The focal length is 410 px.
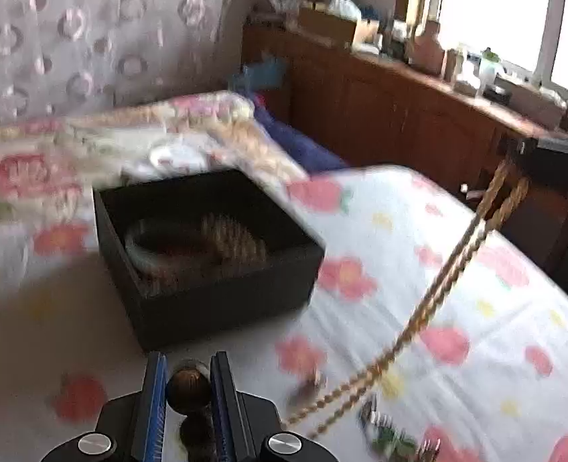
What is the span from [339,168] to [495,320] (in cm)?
88.4

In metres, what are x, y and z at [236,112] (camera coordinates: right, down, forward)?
(-0.147, -0.395, 1.341)

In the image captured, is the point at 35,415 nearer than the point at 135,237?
Yes

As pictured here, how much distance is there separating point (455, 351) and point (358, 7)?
84.07 inches

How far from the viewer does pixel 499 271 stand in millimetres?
407

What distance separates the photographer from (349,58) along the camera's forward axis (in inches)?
66.08

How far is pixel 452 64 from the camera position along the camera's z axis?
1.552 meters

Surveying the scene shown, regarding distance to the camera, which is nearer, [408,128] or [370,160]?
[408,128]

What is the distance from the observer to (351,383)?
0.255 metres

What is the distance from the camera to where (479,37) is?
1.687 m

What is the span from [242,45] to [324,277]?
2.177 metres

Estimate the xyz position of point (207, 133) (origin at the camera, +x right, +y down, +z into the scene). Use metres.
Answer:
(-0.226, -0.301, 1.233)

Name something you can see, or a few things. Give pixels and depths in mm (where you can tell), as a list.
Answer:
- wooden cabinet [391,101]: 1574 mm
- brown wooden bead bracelet [190,389]
- black open box [224,275]: 236 mm
- golden chain necklace [424,302]
- flowered quilt [29,168]: 917 mm
- pale green bangle [150,242]

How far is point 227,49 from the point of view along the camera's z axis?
2.158m

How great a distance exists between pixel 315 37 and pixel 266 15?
0.426m

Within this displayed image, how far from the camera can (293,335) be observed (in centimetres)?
28.2

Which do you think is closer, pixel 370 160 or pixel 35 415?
pixel 35 415

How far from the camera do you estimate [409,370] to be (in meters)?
0.275
